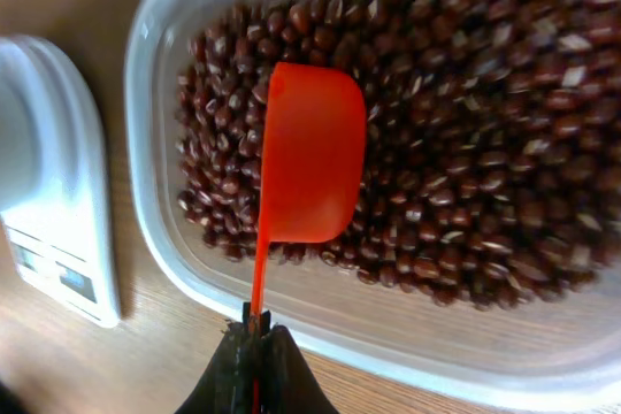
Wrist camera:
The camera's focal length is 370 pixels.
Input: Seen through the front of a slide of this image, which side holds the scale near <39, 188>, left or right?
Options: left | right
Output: left
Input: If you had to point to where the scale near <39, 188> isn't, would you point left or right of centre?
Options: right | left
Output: right
